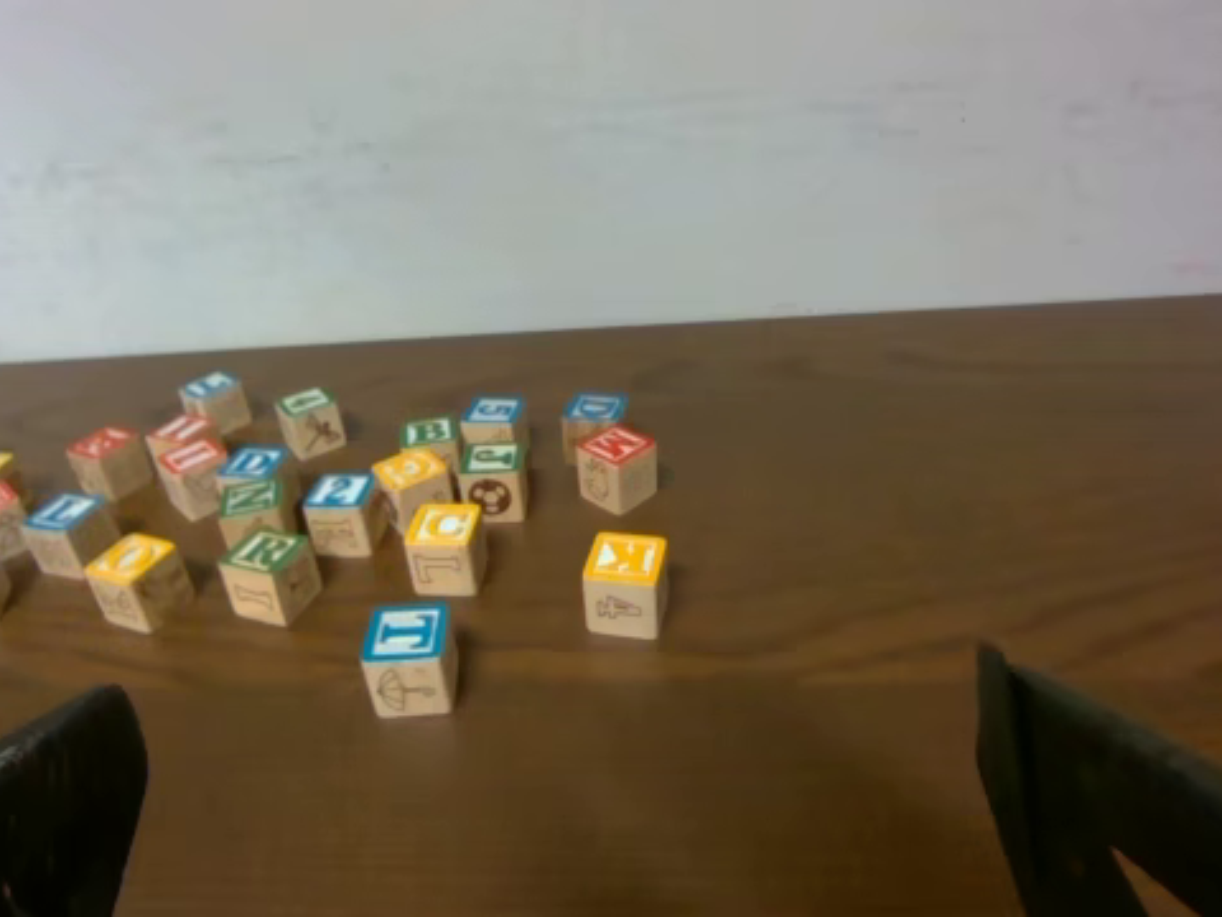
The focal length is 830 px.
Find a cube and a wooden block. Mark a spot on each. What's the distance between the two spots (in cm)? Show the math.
Cube: pixel (266, 569), depth: about 35.6 cm
Wooden block: pixel (622, 582), depth: about 32.9 cm
Gap across the image: about 15.1 cm
Depth gap = 35.6 - 32.9 = 2.7 cm
Distance = sqrt(gap across the image^2 + depth gap^2) = sqrt(15.1^2 + 2.7^2) = 15.3 cm
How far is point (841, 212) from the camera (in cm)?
56.0
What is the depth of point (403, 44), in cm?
53.0
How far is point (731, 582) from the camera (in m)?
0.366
